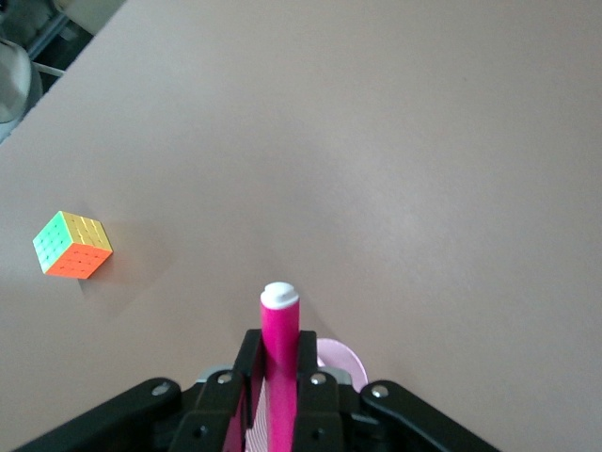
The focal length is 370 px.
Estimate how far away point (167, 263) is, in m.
0.45
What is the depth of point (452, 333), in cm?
30.6
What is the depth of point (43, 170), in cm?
61.0
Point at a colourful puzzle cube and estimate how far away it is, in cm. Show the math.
Location: (71, 244)
Opposite edges: (44, 273), (97, 220)
Size in the image = sqrt((97 - 44)**2 + (273 - 220)**2) = 75 px
Real size ~ 9.4 cm
Distance from the camera = focal length * real size / size in the image = 370 * 9.4 / 75 = 46.4 cm
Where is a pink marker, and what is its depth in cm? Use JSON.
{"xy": [280, 329], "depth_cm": 13.9}
